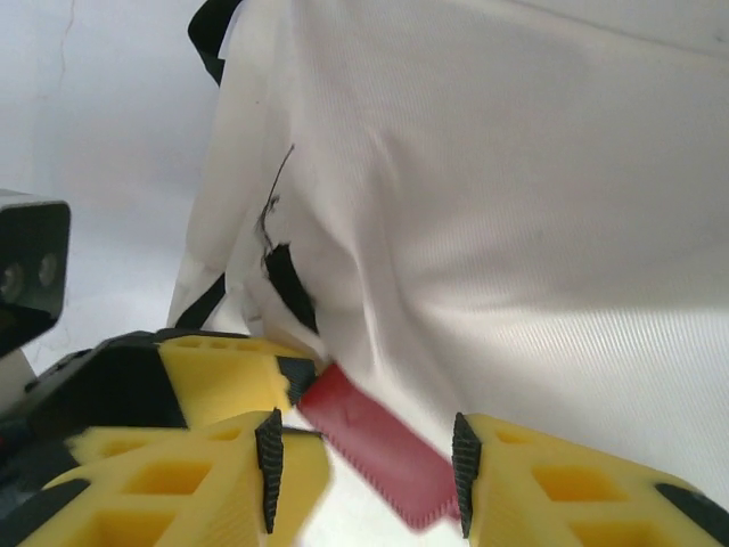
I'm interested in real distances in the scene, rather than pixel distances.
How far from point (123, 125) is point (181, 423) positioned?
27.9 centimetres

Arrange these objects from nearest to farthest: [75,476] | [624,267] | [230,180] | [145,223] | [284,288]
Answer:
[75,476], [624,267], [284,288], [230,180], [145,223]

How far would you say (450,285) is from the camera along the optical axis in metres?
0.18

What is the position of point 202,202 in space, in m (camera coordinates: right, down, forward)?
(-0.099, -0.043, 0.277)

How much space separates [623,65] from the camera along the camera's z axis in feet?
0.55

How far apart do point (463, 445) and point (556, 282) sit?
9.9 cm

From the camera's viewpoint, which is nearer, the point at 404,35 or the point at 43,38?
the point at 404,35

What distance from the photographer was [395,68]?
19.0 cm

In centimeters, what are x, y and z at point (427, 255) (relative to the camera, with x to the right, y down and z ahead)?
(2.7, -0.6, 18.1)

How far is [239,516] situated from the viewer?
0.07 m

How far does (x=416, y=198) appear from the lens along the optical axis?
0.18 m

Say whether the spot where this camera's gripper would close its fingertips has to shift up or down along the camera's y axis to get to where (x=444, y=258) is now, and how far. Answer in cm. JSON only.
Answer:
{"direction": "up", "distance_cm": 4.0}

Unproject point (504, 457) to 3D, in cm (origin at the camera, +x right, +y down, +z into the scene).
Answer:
(2.3, 3.0, 7.1)

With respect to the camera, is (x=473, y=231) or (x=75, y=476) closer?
(x=75, y=476)

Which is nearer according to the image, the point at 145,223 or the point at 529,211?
the point at 529,211

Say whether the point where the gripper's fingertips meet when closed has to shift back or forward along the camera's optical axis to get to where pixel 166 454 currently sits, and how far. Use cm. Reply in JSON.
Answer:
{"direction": "back", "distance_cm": 2.2}

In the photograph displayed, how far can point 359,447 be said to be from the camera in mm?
173

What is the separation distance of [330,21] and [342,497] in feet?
0.78

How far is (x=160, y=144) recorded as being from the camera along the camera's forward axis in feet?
1.13

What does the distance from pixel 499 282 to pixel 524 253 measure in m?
0.01

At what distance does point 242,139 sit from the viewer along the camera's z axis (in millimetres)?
257

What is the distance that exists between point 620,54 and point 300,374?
0.18 m

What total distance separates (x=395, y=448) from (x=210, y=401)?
0.254ft

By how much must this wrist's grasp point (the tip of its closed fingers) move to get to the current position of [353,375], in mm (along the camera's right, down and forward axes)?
(-4, 7, 83)

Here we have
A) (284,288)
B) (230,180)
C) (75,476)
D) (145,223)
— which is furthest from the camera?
(145,223)

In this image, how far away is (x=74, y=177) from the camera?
0.39 m

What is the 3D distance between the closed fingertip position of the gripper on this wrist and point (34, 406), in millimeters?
103
